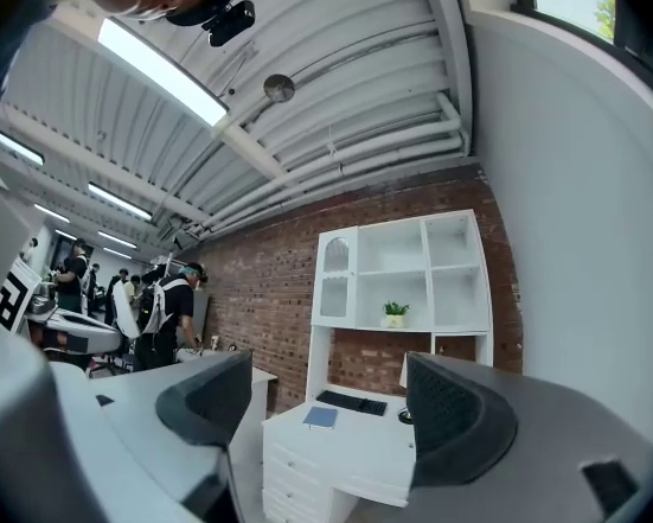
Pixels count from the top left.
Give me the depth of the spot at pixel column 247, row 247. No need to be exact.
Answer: ~2.4 m
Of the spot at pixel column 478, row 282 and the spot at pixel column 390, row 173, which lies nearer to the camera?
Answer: The spot at pixel column 478, row 282
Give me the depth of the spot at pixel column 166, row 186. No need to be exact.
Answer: ~2.2 m
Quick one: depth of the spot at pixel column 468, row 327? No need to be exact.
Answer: ~0.7 m
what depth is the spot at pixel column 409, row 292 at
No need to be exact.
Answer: ~1.1 m
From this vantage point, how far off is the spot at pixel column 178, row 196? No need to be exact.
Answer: ~2.4 m
